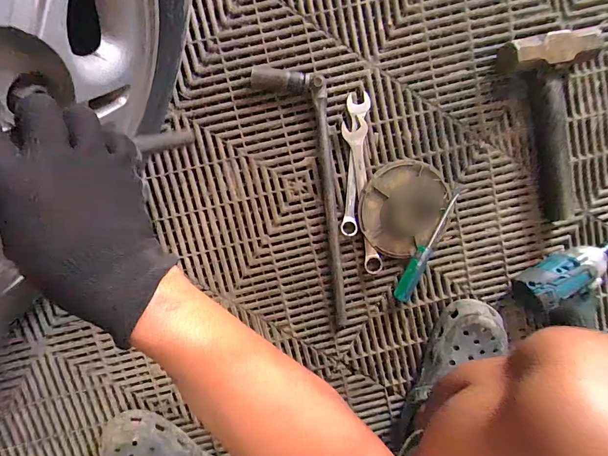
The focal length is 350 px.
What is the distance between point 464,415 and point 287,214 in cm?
35.4

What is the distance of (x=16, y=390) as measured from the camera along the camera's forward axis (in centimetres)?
52.1

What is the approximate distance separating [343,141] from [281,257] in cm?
19.5

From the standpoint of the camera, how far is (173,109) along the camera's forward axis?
49.4cm

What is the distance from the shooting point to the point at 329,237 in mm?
517

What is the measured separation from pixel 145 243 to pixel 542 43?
20.80 inches

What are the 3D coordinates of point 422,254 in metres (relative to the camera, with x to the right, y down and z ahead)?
(0.175, 0.039, 0.519)

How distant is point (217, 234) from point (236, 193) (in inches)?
2.66

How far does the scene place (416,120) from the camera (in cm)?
51.0

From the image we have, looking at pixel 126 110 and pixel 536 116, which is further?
pixel 536 116

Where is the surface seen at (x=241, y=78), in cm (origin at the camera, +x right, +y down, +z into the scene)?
(-8.8, -20.9, 48.9)

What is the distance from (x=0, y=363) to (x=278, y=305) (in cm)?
40.7

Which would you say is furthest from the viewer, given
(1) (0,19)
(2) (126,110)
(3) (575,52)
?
(3) (575,52)

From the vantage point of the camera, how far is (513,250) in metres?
0.54

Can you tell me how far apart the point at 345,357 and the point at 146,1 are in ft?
1.70

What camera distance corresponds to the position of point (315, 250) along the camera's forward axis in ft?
1.74

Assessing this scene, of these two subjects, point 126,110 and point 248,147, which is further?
point 248,147

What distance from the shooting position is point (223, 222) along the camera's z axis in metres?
0.52

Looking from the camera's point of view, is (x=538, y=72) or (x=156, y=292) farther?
(x=538, y=72)

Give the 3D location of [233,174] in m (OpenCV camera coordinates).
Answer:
(-0.102, -0.077, 0.508)

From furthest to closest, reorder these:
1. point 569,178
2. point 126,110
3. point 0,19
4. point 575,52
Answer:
point 569,178
point 575,52
point 126,110
point 0,19

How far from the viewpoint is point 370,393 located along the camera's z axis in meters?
0.56

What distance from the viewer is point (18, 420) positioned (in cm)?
53.0
